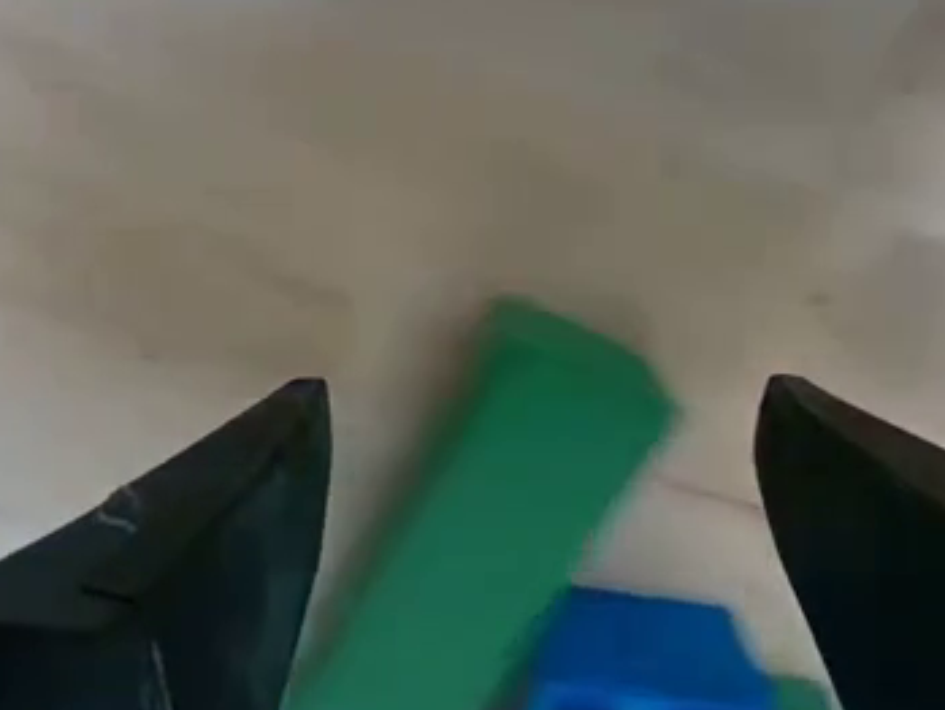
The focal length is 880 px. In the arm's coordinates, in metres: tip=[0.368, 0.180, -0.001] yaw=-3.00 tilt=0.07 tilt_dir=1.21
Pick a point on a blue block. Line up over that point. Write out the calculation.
Blue block: pixel (640, 681)
Where the gripper would land: (563, 416)
Offset right in the image: about 0.012 m
Offset up in the image: about -0.038 m
Image right, in the arm's axes = (cos(yaw), sin(yaw)) = (cos(-3.00), sin(-3.00)) = (-0.990, -0.141)
Image up, in the arm's axes = (-sin(yaw), cos(yaw)) = (0.141, -0.990)
Move = offset right * image right + offset up * image up = 0.012 * (-0.990, -0.141) + (-0.038) * (0.141, -0.990) = (-0.017, 0.036) m
New position = tip + move = (0.368, 0.180) + (-0.017, 0.036) = (0.351, 0.216) m
Distance to move = sqrt((-0.017)^2 + 0.036^2) = 0.040 m
Lined up before moving (within 0.02 m)? 0.040 >= 0.02, so no
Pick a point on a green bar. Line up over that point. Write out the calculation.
Green bar: pixel (499, 510)
Where the gripper would land: (563, 416)
Offset right in the image: about -0.007 m
Offset up in the image: about -0.014 m
Image right, in the arm's axes = (cos(yaw), sin(yaw)) = (cos(-3.00), sin(-3.00)) = (-0.990, -0.141)
Image up, in the arm's axes = (-sin(yaw), cos(yaw)) = (0.141, -0.990)
Move = offset right * image right + offset up * image up = -0.007 * (-0.990, -0.141) + (-0.014) * (0.141, -0.990) = (0.005, 0.015) m
New position = tip + move = (0.368, 0.180) + (0.005, 0.015) = (0.373, 0.195) m
Distance to move = sqrt(0.005^2 + 0.015^2) = 0.016 m
Lined up before moving (within 0.02 m)? 0.016 < 0.02, so yes
